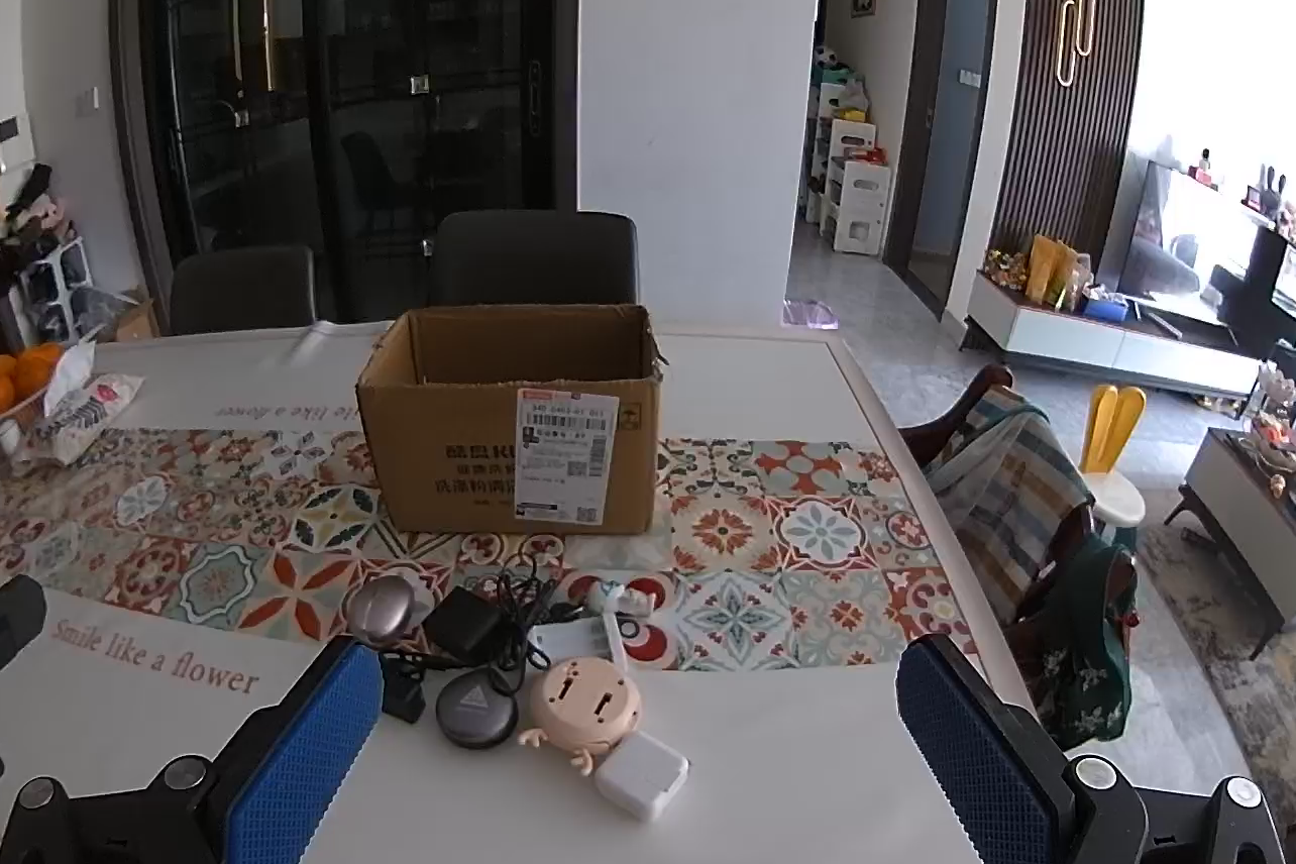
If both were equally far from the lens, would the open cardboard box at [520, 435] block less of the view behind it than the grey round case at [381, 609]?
No
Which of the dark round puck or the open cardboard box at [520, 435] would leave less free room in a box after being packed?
The open cardboard box
